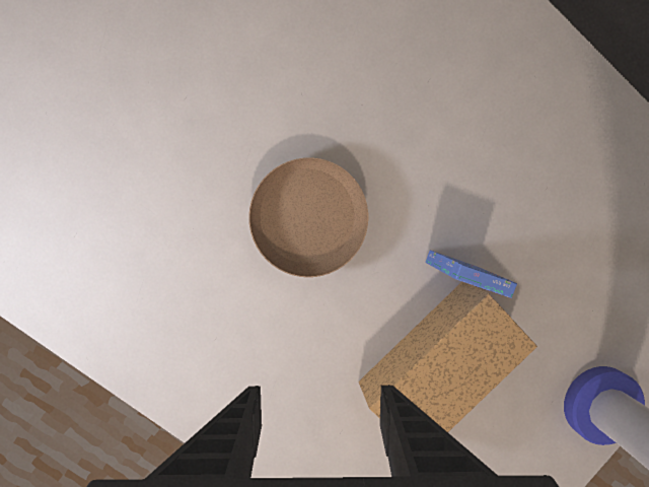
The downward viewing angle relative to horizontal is 81 deg.
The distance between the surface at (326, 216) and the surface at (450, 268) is 138 millimeters.
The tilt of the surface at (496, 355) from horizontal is 0 deg.
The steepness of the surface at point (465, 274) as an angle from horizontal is 0 deg.
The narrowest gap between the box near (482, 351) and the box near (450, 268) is 5 millimeters.
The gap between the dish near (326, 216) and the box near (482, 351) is 113 millimeters.
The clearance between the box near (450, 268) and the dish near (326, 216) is 80 millimeters.
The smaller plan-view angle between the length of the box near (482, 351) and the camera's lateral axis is 44 deg.
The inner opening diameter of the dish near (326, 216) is 118 millimeters.
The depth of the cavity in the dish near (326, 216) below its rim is 23 millimeters.
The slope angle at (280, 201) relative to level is 0 deg.
